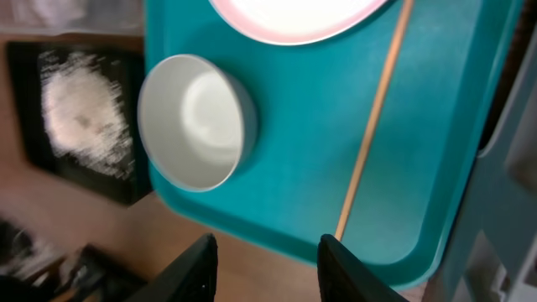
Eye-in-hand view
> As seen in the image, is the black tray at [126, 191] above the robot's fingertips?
yes
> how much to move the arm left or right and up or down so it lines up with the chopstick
right 90mm and up 47mm
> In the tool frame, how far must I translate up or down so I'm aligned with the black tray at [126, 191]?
down 127mm
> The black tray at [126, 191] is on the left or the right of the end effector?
left
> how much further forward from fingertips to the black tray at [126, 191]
229mm
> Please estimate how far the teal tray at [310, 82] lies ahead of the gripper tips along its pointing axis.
159mm
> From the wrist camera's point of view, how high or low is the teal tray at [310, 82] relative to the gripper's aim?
up 28mm
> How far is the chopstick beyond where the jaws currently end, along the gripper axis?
134mm
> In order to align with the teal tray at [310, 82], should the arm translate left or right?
right
